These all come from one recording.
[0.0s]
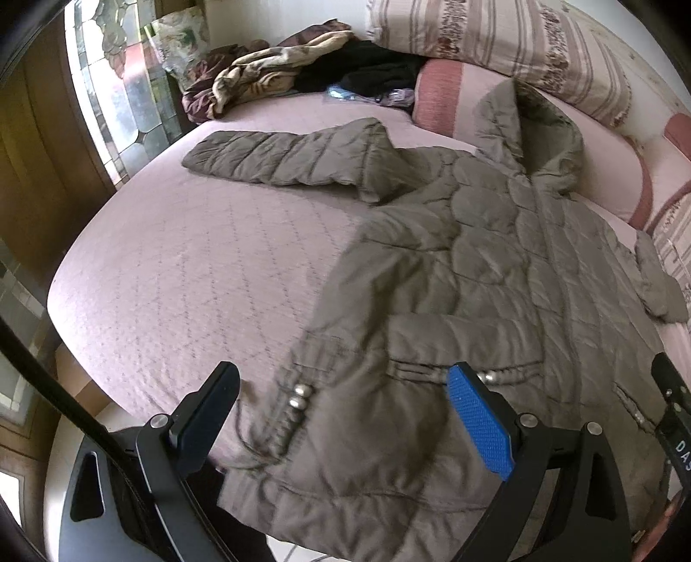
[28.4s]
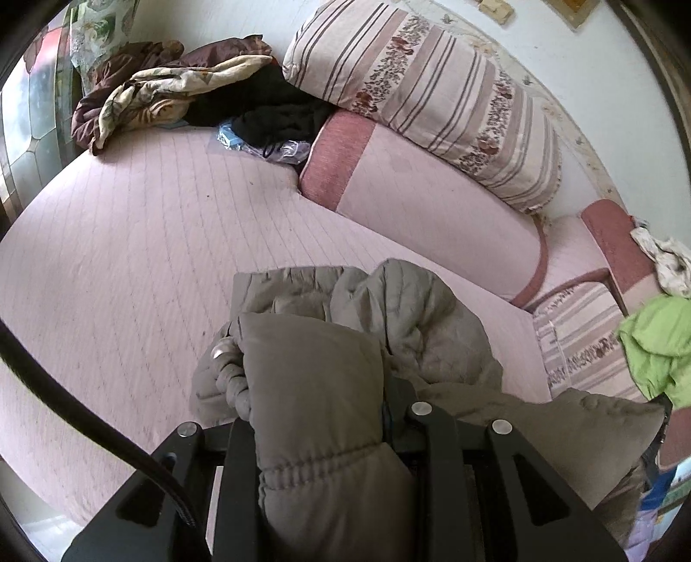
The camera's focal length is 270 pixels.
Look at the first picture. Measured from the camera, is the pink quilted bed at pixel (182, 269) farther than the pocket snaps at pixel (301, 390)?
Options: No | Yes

Yes

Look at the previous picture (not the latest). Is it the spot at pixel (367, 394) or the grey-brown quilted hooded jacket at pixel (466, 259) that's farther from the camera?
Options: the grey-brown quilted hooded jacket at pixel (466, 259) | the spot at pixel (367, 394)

the grey-brown quilted hooded jacket at pixel (466, 259)

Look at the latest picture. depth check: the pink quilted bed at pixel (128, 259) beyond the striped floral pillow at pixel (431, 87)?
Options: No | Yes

No

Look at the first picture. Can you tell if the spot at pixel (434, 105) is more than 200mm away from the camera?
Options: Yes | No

Yes

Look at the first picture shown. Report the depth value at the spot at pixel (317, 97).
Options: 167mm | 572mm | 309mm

572mm

